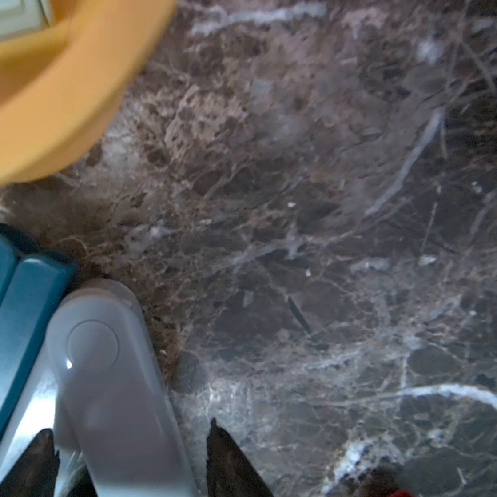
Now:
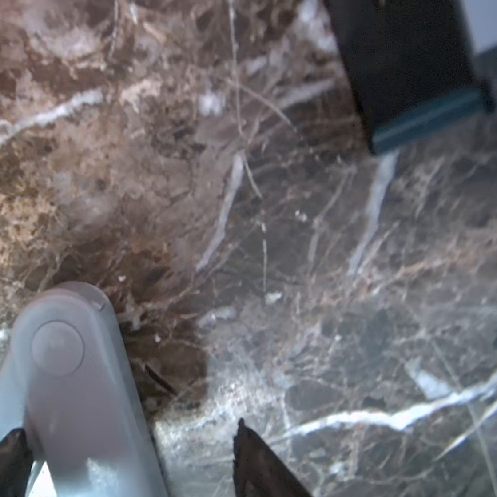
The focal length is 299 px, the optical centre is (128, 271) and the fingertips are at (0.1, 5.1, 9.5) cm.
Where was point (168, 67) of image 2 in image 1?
[398, 1]
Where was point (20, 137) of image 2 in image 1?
[231, 29]
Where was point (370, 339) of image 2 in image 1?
out of view
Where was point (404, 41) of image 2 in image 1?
out of view
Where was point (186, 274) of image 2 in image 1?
[353, 216]
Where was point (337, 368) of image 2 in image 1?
[463, 342]
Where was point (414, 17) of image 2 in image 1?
out of view
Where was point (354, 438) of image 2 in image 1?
[458, 409]
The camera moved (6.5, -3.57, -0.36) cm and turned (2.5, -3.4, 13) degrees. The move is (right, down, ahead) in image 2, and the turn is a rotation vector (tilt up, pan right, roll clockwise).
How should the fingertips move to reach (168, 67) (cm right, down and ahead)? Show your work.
Same point in image 1: (398, 1)
Lens distortion: small
Corrected for the turn = (398, 1) rotated by (-2.5, 3.4, -13) degrees = (351, -44)
Disparity in x = 351 - 168 = 183 px
Pixels from centre = 351 - 128 = 223 px
Depth = (focal length × move right - pixels from centre × move ahead) / disparity = (299 × 6.5 - 223 × (-0.36)) / 183 = (1943.5 - (-80.28)) / 183 = 2023.78 / 183 = 11.1 cm
Right of the camera ≈ 1.5 cm
Down from the camera ≈ -7.1 cm
Offset = (right, down, depth) - fingertips = (1.5, -7.1, 11.1) - (0.1, 5.1, 9.5) = (1.4, -12.2, 1.6) cm
Between the fingers? no
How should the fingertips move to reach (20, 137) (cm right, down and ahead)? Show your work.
Same point in image 1: (231, 29)
Lens distortion: small
Corrected for the turn = (231, 29) rotated by (-2.5, 3.4, -13) degrees = (192, 28)
Disparity in x = 192 - 20 = 172 px
Pixels from centre = 192 - 128 = 64 px
Depth = (focal length × move right - pixels from centre × move ahead) / disparity = (299 × 6.5 - 64 × (-0.36)) / 172 = (1943.5 - (-23.04)) / 172 = 1966.54 / 172 = 11.4 cm
Right of the camera ≈ -4.1 cm
Down from the camera ≈ -4.8 cm
Offset = (right, down, depth) - fingertips = (-4.1, -4.8, 11.4) - (0.1, 5.1, 9.5) = (-4.2, -9.9, 1.9) cm
Between the fingers? no
